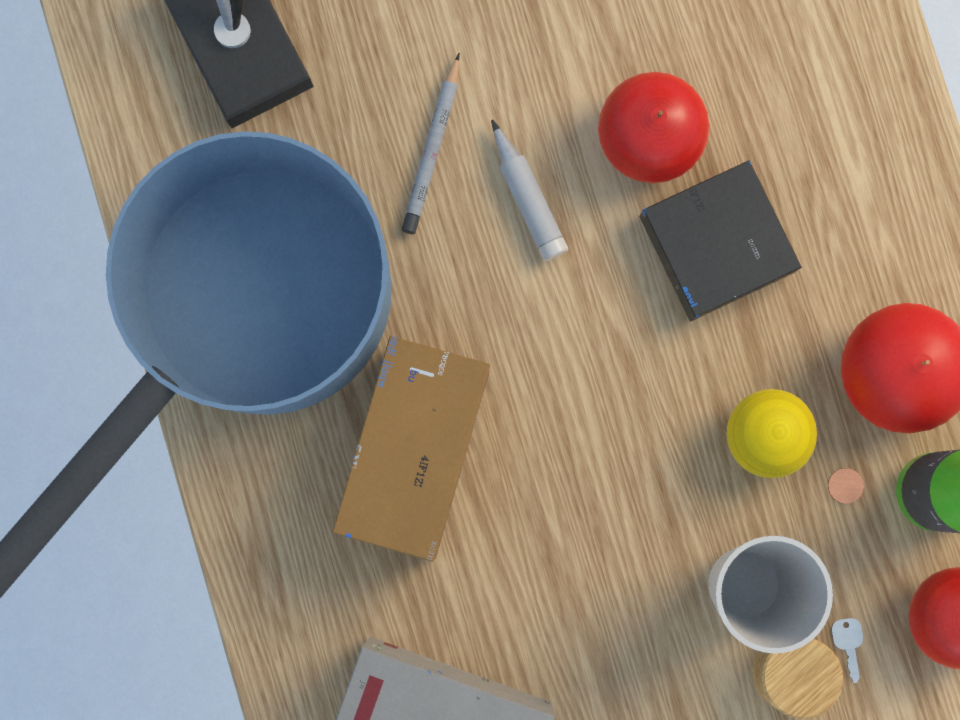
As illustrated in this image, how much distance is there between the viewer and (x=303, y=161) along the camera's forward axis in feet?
3.44

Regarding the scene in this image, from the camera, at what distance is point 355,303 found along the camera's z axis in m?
1.09

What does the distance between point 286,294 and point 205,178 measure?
0.300ft

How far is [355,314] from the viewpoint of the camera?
108.8 centimetres

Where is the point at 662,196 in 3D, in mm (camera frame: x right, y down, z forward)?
(121, -108, 1098)

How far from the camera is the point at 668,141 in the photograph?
40.86 inches

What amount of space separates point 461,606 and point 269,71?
0.37 meters

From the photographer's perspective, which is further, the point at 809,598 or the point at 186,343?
the point at 186,343

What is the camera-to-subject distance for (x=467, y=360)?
101.6 cm

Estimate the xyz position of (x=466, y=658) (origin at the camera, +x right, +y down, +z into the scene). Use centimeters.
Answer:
(-0.9, 19.3, 107.4)

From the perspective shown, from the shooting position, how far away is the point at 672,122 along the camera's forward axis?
103.7 centimetres

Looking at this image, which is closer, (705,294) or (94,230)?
(705,294)

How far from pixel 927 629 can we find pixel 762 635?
10.8 cm

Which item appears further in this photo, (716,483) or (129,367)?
(129,367)

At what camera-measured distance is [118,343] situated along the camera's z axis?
195.6 cm

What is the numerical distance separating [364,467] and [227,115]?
0.25 m

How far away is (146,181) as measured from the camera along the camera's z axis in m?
1.00
